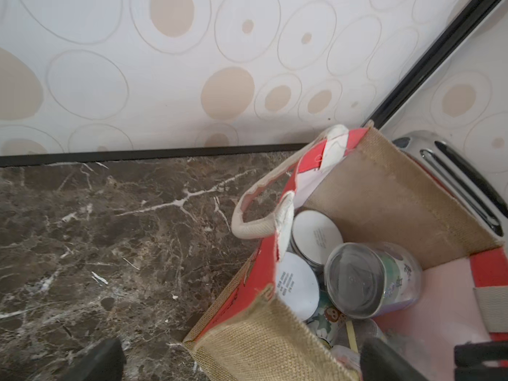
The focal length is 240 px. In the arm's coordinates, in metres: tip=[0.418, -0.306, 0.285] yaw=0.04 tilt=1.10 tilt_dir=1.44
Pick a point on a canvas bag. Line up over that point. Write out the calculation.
Canvas bag: at (257, 351)
Where the gripper would land: (174, 380)
Error right in the image ≈ 0.044 m
Error up in the image ≈ 0.011 m
Image right, in the arm's axes = (cos(yaw), sin(yaw)) = (cos(0.04), sin(0.04)) = (0.999, 0.040)
Image up, in the arm's axes = (-sin(yaw), cos(yaw)) = (-0.040, 0.999)
Move = error right * image right + error up * image up = 0.044 * (0.999, 0.040) + 0.011 * (-0.040, 0.999) = (0.044, 0.013) m
Goal = tip + move = (0.418, -0.306) + (0.044, 0.013) = (0.462, -0.293) m
Length of the move = sqrt(0.044^2 + 0.013^2) = 0.046 m
Lined up already (within 0.02 m)? 0.046 >= 0.02, so no
